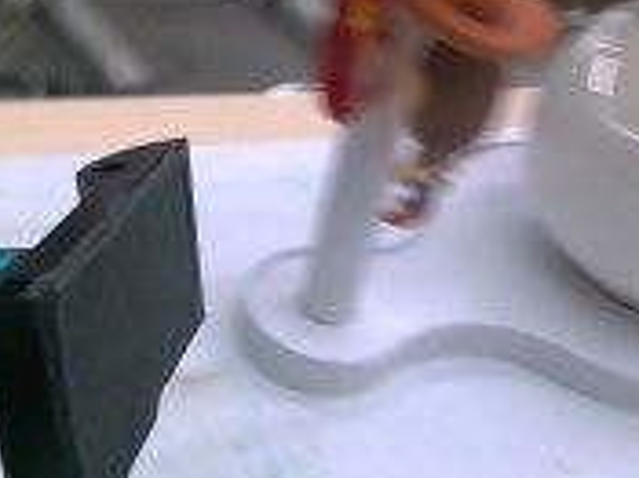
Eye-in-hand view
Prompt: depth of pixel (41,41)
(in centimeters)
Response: 171.9 cm

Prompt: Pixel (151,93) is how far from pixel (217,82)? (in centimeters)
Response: 20.8 cm

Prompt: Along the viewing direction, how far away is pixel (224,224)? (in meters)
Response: 0.323 m

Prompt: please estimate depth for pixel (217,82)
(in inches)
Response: 68.6 in

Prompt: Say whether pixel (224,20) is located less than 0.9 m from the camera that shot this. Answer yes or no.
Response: no

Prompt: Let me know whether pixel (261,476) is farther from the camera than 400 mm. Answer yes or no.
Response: no

